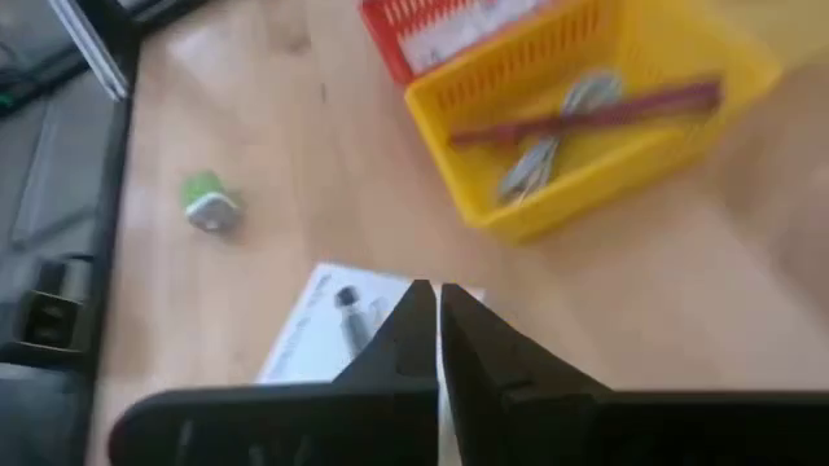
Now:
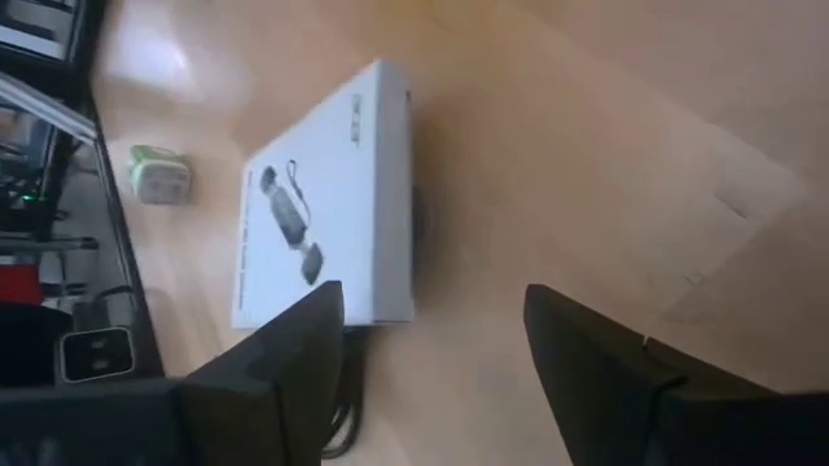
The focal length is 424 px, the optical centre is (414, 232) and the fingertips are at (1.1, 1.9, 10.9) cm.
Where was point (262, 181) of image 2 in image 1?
[337, 296]
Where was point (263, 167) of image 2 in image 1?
[343, 284]
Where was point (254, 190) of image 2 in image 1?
[325, 296]
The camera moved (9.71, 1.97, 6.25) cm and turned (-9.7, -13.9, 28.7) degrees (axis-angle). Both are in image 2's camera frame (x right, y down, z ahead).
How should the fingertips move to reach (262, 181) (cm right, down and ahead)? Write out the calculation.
Match in image 1: (337, 296)
Lens distortion: small
Without the rotation = (337, 296) rotated by (9.7, 13.9, -28.7) degrees = (459, 229)
Disparity in x = 459 − 262 = 197 px
Pixels from centre = 459 − 414 = 45 px
Depth = (focal length × move right − pixels from centre × move ahead) ÷ disparity = (424 × 9.71 − 45 × 6.25) ÷ 197 = (4117.04 − 281.25) ÷ 197 = 3835.79 ÷ 197 = 19.5 cm
Right of the camera = (x − centre x) × depth ÷ focal length = (262 − 414) × 19.5 ÷ 424 = -7.0 cm
Down from the camera = (y − centre y) × depth ÷ focal length = (181 − 232) × 19.5 ÷ 424 = -2.3 cm
From the fingertips = (right, down, depth) − fingertips = (-7.0, -2.3, 19.5) − (1.1, 1.9, 10.9) = (-8.1, -4.2, 8.6) cm
Would the fingertips close on that exact spot? no
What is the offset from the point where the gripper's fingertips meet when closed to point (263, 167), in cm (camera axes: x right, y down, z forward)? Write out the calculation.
Match in image 1: (343, 284)
Lens distortion: small
Without the rotation = (343, 284) rotated by (9.7, 13.9, -28.7) degrees = (458, 216)
Disparity in x = 458 − 263 = 195 px
Pixels from centre = 458 − 414 = 44 px
Depth = (focal length × move right − pixels from centre × move ahead) ÷ disparity = (424 × 9.71 − 44 × 6.25) ÷ 195 = (4117.04 − 275) ÷ 195 = 3842.04 ÷ 195 = 19.7 cm
Right of the camera = (x − centre x) × depth ÷ focal length = (263 − 414) × 19.7 ÷ 424 = -7.0 cm
Down from the camera = (y − centre y) × depth ÷ focal length = (167 − 232) × 19.7 ÷ 424 = -3.0 cm
From the fingertips = (right, down, depth) − fingertips = (-7.0, -3.0, 19.7) − (1.1, 1.9, 10.9) = (-8.1, -4.9, 8.8) cm
Would the fingertips close on that exact spot? no
